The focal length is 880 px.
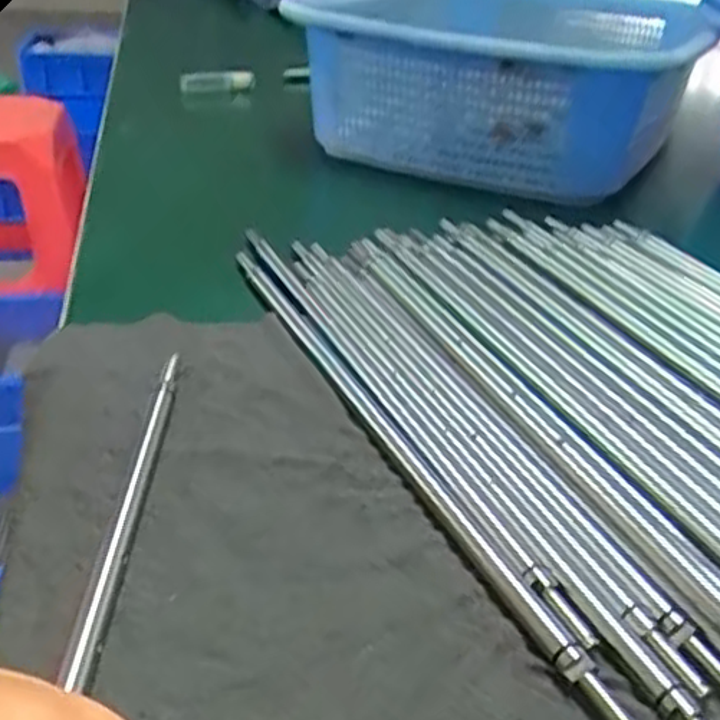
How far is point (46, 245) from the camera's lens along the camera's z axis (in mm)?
1354

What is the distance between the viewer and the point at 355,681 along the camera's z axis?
20.2 cm

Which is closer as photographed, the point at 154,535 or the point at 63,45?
the point at 154,535

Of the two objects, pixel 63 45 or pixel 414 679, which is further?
pixel 63 45

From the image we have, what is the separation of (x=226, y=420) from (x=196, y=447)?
0.017 m

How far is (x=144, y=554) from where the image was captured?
0.773 feet

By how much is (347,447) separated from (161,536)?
0.066m

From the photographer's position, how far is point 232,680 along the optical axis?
200 millimetres

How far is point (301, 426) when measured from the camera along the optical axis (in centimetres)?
29.0

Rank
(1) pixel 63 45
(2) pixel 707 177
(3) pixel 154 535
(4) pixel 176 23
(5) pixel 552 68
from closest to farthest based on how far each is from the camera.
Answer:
(3) pixel 154 535 → (5) pixel 552 68 → (2) pixel 707 177 → (4) pixel 176 23 → (1) pixel 63 45

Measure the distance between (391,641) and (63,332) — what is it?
0.187 meters

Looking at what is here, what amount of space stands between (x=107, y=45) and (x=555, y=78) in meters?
1.486

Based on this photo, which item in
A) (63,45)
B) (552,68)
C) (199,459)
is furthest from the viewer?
(63,45)

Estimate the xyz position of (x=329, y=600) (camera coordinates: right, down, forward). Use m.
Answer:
(-0.008, 0.061, 0.222)

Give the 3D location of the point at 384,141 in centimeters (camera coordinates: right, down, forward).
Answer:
(1.4, -12.1, 49.6)

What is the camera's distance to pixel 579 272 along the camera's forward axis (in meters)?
0.456

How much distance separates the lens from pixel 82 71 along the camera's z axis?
5.664ft

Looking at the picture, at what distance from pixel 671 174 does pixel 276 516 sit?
47.1 centimetres

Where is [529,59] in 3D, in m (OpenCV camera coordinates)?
(0.081, -0.144, 0.425)

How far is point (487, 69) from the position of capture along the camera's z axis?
1.462ft

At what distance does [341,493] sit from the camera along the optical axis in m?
0.261

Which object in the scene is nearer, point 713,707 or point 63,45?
point 713,707

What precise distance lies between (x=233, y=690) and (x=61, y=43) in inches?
70.80
